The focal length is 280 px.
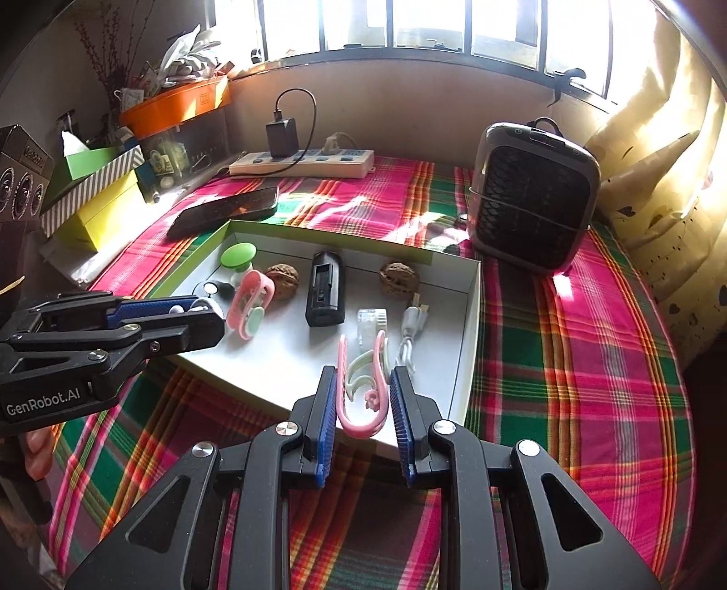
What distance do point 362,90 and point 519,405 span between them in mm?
553

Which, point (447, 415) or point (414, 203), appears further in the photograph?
point (414, 203)

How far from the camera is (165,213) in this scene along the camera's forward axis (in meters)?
0.376

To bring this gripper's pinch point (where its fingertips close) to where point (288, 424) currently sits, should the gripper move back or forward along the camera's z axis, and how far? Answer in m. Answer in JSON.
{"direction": "back", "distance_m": 0.049}

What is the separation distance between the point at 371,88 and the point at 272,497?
0.580 metres

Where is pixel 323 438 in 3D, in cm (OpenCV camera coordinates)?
(-1.1, 4.0, 7.6)

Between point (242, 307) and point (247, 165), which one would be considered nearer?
point (242, 307)

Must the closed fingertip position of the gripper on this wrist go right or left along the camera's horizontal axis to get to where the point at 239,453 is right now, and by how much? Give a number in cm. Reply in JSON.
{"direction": "left", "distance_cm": 3.8}

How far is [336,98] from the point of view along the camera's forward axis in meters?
0.444

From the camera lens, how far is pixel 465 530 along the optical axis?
41 millimetres

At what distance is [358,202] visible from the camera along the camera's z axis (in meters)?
0.336

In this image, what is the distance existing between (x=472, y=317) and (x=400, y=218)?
171 mm

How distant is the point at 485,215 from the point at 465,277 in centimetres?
6.9

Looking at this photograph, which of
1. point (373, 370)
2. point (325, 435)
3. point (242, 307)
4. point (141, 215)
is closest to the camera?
point (325, 435)

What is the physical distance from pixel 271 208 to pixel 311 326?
19.1cm

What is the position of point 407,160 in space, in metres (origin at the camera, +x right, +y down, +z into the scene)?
(0.083, -0.259, 0.451)

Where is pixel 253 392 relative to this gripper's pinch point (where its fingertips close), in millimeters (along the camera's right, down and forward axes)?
(-56, 9, 3)

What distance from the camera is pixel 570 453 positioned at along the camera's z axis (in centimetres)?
12.7

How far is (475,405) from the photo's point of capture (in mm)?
161

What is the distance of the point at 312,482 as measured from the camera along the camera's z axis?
6.6 cm

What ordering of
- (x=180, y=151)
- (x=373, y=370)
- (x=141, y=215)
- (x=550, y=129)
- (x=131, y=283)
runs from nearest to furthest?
(x=373, y=370)
(x=131, y=283)
(x=550, y=129)
(x=141, y=215)
(x=180, y=151)

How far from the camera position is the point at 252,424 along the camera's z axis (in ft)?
0.515

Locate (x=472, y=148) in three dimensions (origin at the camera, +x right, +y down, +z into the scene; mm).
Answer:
(207, -289, 431)

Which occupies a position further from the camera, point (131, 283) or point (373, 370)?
point (131, 283)

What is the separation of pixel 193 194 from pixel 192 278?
0.312 metres

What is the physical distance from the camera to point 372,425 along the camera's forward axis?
102 mm

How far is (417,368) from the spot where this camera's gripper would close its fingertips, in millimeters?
63
